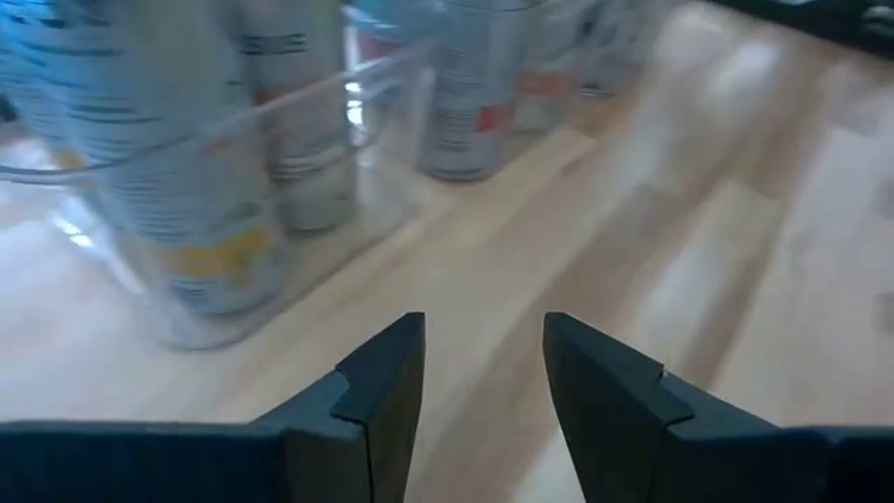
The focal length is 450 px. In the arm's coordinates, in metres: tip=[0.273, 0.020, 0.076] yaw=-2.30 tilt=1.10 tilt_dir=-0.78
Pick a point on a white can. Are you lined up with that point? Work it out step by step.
White can: at (551, 57)
Where the gripper would land, going straight down: (453, 464)
Gap right in the image ≈ 0.057 m
Gap up in the image ≈ 0.228 m
Image right, in the arm's axes = (cos(yaw), sin(yaw)) = (cos(-2.30), sin(-2.30)) = (-0.666, -0.746)
Image up, in the arm's axes = (-sin(yaw), cos(yaw)) = (0.746, -0.666)
Move = gap right × image right + gap up × image up = 0.057 × (-0.666, -0.746) + 0.228 × (0.746, -0.666) = (0.132, -0.194) m
Goal = tip + move = (0.273, 0.020) + (0.132, -0.194) = (0.405, -0.174) m
Length of the move = √(0.132² + (-0.194)²) = 0.235 m
Lined up (within 0.02 m)? 0.235 ≥ 0.02, so no
